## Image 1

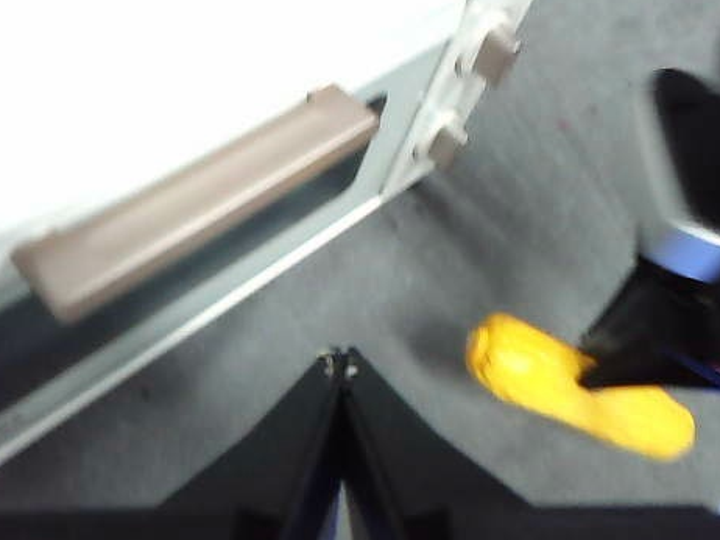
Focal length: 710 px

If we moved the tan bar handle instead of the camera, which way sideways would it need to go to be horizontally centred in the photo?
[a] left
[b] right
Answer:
b
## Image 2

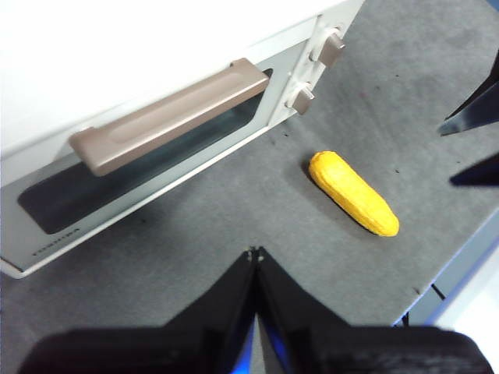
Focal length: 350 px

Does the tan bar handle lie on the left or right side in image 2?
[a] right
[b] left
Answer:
b
